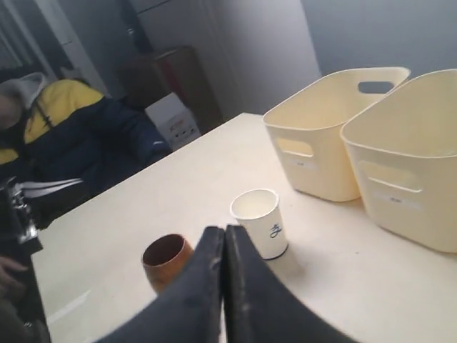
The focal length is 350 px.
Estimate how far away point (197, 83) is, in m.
2.14
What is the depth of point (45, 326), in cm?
55.0
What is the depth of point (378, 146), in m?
0.53
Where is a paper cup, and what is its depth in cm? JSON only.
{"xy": [261, 224], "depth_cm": 47.5}
